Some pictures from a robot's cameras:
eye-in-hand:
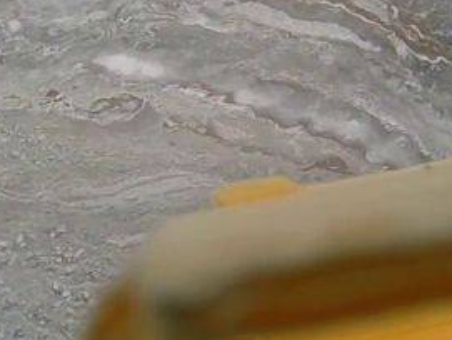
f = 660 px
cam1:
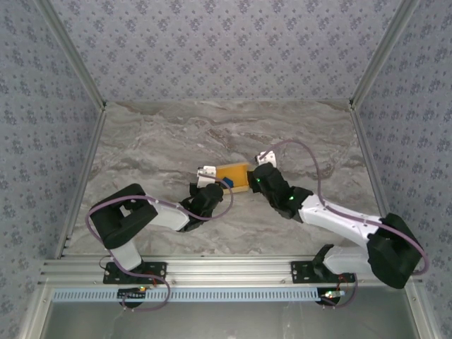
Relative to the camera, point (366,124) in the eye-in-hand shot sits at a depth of 23 centimetres.
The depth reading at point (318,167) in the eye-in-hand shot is 22 centimetres.
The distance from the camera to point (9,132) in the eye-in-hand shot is 25 centimetres.
